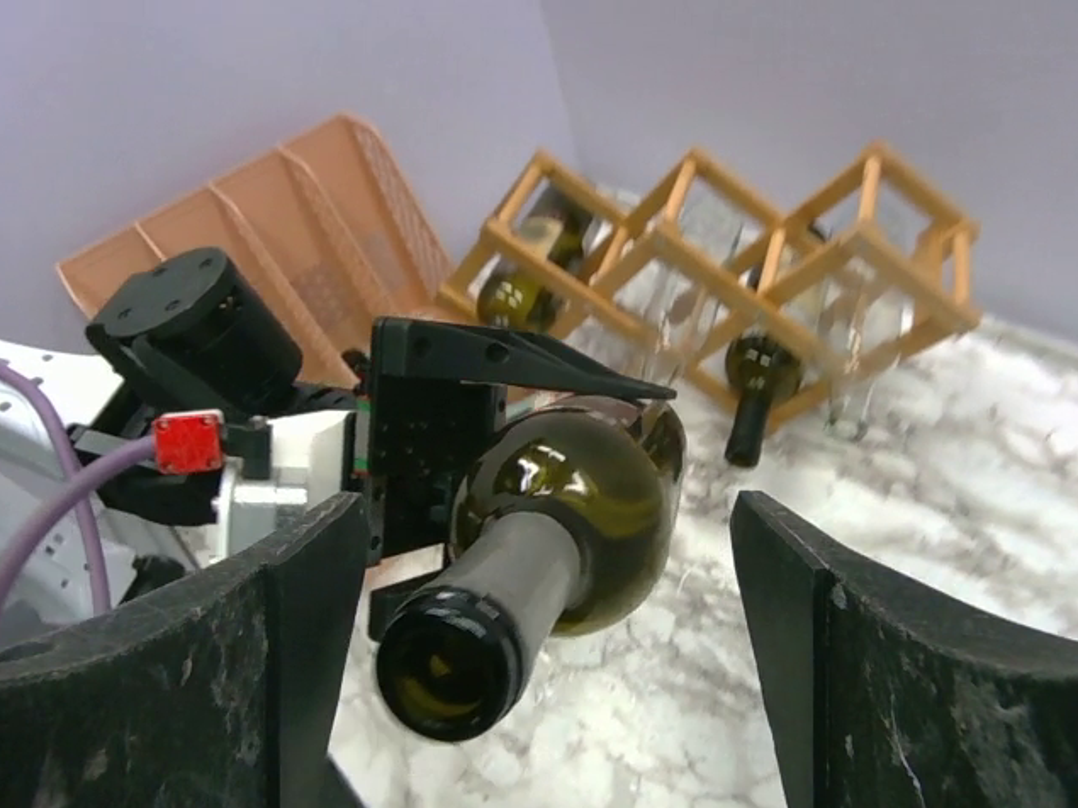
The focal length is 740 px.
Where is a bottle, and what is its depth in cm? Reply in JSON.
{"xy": [562, 518], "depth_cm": 20.3}
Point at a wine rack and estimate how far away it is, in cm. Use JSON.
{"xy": [922, 280], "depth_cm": 53.7}
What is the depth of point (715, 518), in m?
0.671
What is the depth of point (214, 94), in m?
0.754
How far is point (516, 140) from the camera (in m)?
1.035
